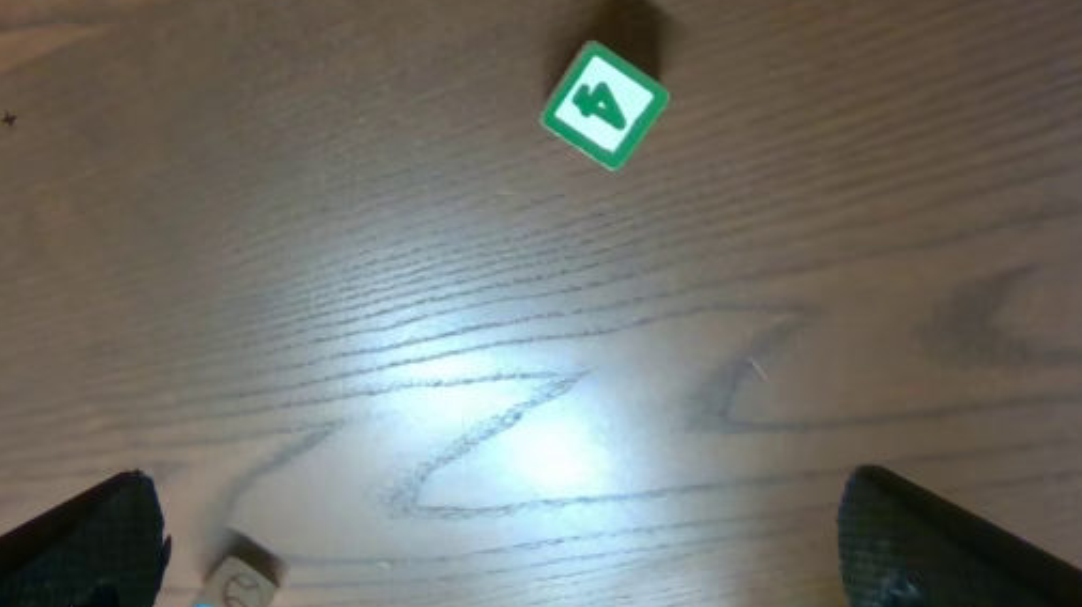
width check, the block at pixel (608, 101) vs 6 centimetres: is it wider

No

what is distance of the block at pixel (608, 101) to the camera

It's 212 millimetres away.

